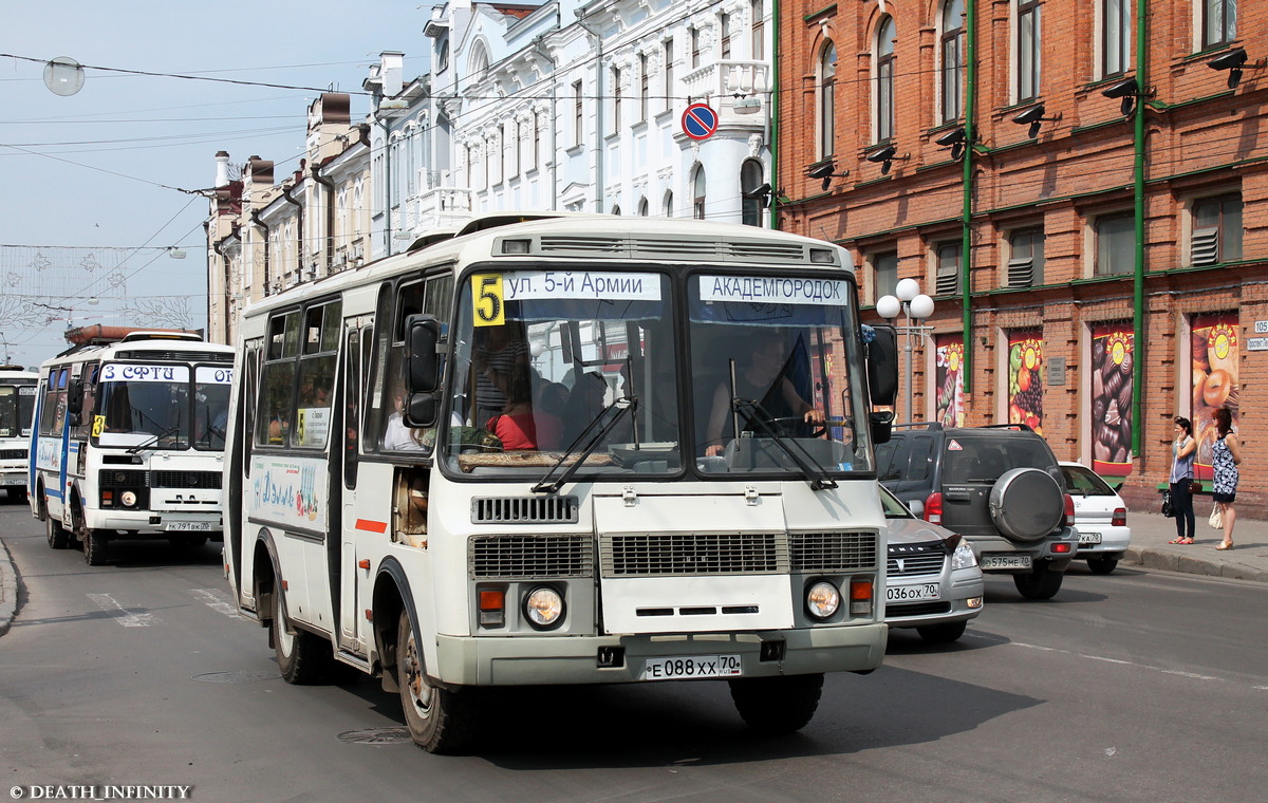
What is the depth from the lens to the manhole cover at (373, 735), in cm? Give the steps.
Edge pixels: (338, 740), (409, 733)
Physical size parallel to the image plane ≈ 38.8 cm
Size in pixels = √((409 − 338)² + (740 − 733)²) = 71 px
Focal length ≈ 1590 px
Depth = focal length × physical size ÷ size in pixels = 1590 × 38.8 ÷ 71 = 868.9 cm
